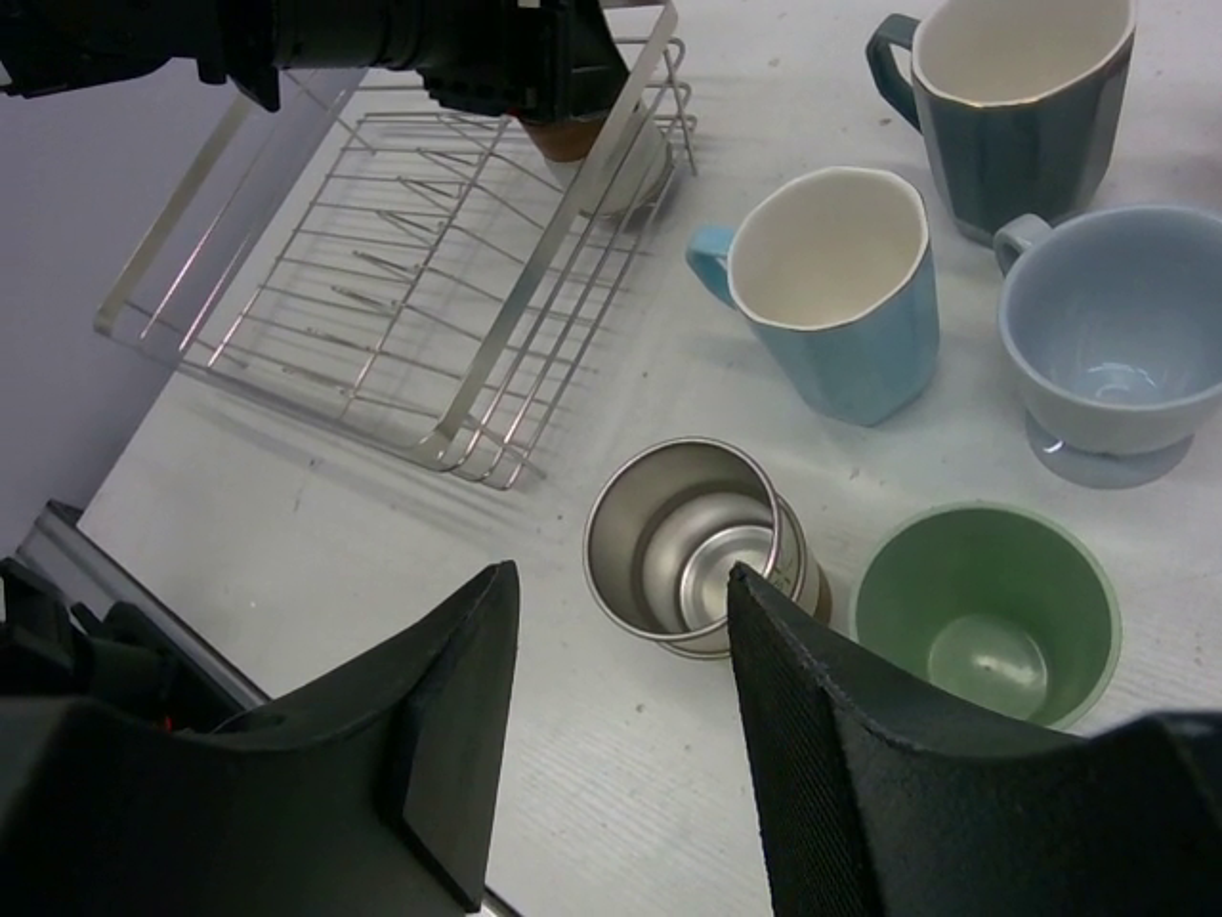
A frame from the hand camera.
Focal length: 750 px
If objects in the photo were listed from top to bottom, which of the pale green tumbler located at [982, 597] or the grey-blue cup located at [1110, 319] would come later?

the pale green tumbler

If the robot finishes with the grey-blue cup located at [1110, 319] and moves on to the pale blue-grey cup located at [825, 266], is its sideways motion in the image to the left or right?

left

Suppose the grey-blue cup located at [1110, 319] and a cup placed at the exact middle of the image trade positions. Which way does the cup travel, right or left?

right

